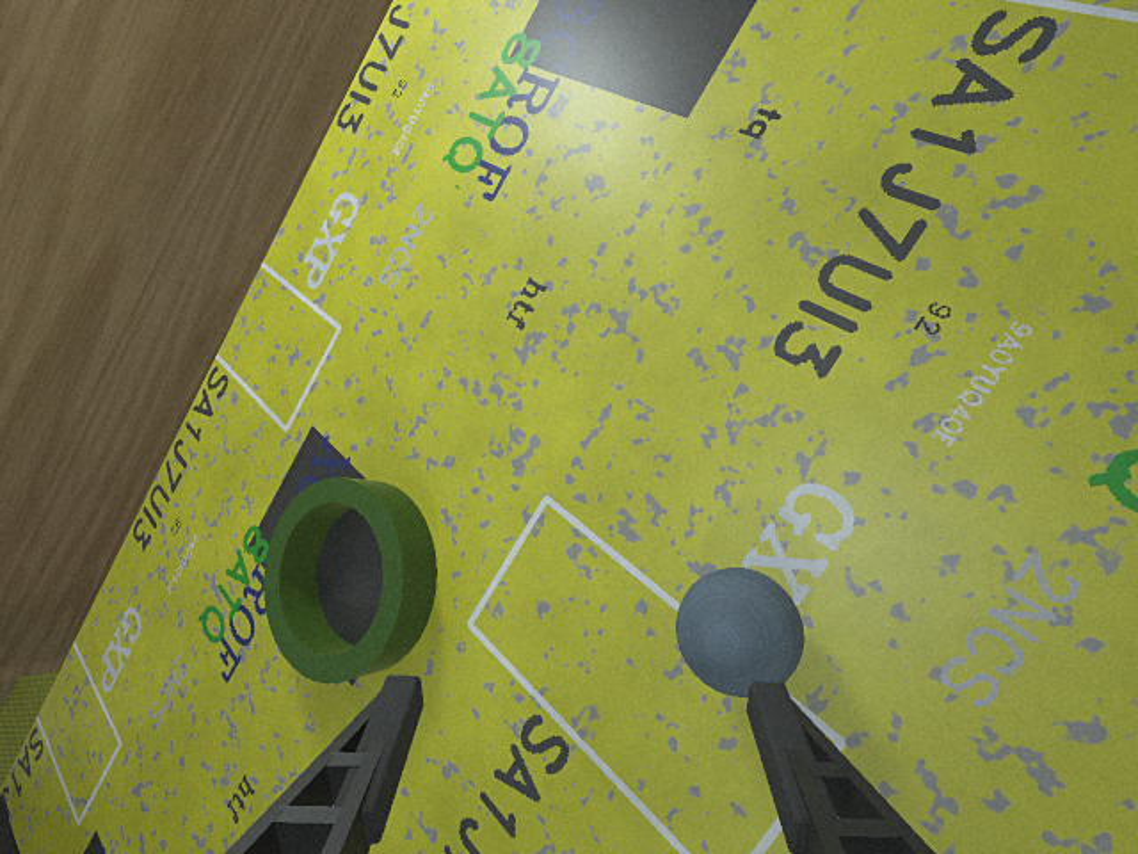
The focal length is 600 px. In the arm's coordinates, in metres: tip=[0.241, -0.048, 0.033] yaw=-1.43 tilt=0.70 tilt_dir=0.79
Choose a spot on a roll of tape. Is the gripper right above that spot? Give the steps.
Roll of tape: pixel (301, 591)
Spot straight below the gripper: (715, 622)
Error right in the image ≈ -0.239 m
Error up in the image ≈ -0.007 m (measured parallel to the ground, though from here the point appears above the landing spot)
Image right, in the arm's axes = (cos(yaw), sin(yaw)) = (cos(-1.43), sin(-1.43)) = (0.140, -0.990)
Image up, in the arm's axes = (-sin(yaw), cos(yaw)) = (0.990, 0.140)
Move = error right * image right + error up * image up = -0.239 * (0.140, -0.990) + (-0.007) * (0.990, 0.140) = (-0.040, 0.236) m
New position = tip + move = (0.241, -0.048) + (-0.040, 0.236) = (0.201, 0.188) m
Length of the move = sqrt((-0.040)^2 + 0.236^2) = 0.239 m
Lined up (within 0.02 m)? 0.239 >= 0.02, so no
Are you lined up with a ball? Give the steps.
Ball: pixel (738, 630)
Spot straight below the gripper: (715, 622)
Error right in the image ≈ 0.008 m
Error up in the image ≈ -0.002 m
Image right, in the arm's axes = (cos(yaw), sin(yaw)) = (cos(-1.43), sin(-1.43)) = (0.140, -0.990)
Image up, in the arm's axes = (-sin(yaw), cos(yaw)) = (0.990, 0.140)
Move = error right * image right + error up * image up = 0.008 * (0.140, -0.990) + (-0.002) * (0.990, 0.140) = (-0.001, -0.008) m
New position = tip + move = (0.241, -0.048) + (-0.001, -0.008) = (0.240, -0.056) m
Length of the move = sqrt((-0.001)^2 + (-0.008)^2) = 0.008 m
Lined up (within 0.02 m)? 0.008 < 0.02, so yes
